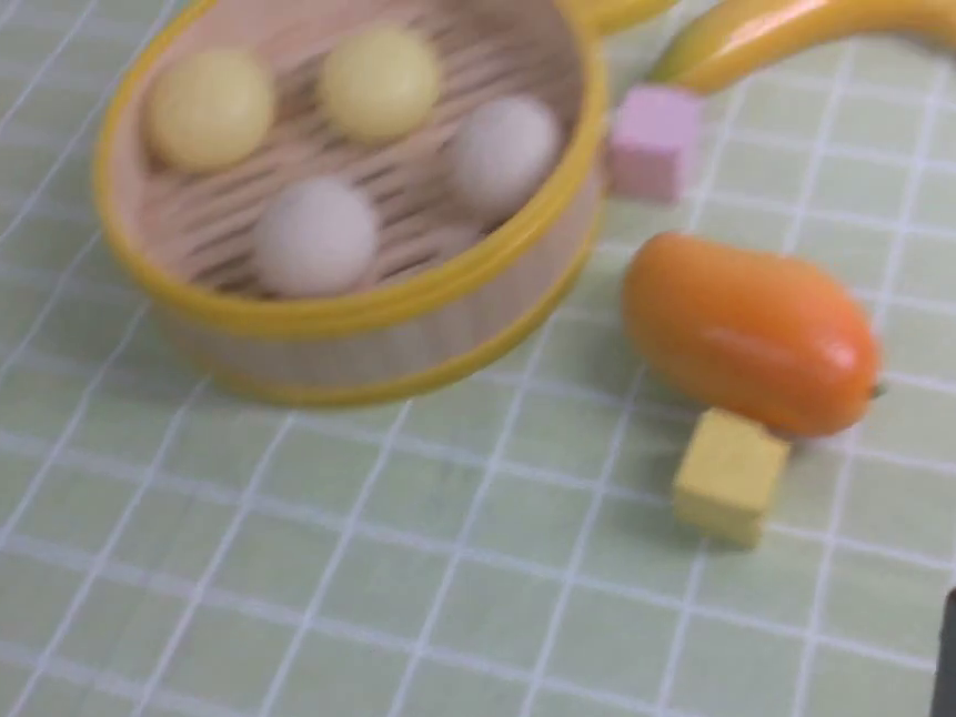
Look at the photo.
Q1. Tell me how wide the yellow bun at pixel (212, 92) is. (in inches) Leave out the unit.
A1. 2.3

